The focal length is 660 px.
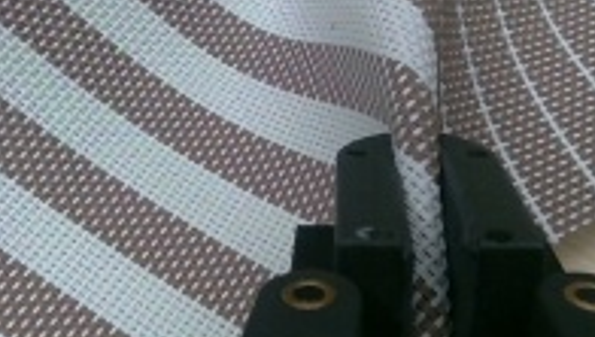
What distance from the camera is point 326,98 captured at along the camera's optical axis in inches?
4.98

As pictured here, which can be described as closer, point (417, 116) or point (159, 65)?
point (417, 116)

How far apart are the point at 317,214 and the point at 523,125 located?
41 mm

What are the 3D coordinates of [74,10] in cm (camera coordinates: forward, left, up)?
(14.0, 4.6, 3.3)

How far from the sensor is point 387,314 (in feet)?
0.250

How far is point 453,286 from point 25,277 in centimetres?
7.6

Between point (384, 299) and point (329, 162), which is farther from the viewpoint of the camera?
point (329, 162)

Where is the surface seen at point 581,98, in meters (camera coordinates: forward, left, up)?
(0.120, -0.053, 0.013)

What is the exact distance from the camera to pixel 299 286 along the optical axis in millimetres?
72

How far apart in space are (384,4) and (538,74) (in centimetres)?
3.6

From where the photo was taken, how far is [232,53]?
0.143 m

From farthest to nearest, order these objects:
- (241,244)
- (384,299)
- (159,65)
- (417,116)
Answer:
(159,65)
(241,244)
(417,116)
(384,299)

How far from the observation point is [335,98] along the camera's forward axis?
0.124 metres

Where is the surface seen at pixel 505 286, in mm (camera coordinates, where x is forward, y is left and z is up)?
(73, -23, -13)

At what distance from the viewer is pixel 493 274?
0.238 ft

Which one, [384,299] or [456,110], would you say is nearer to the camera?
[384,299]

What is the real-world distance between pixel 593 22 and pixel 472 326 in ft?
0.268

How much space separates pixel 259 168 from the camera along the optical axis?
0.129 metres

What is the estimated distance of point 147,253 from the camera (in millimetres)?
121

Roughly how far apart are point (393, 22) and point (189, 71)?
5.1cm

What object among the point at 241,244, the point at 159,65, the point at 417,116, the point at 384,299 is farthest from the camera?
the point at 159,65

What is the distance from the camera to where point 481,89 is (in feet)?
0.404
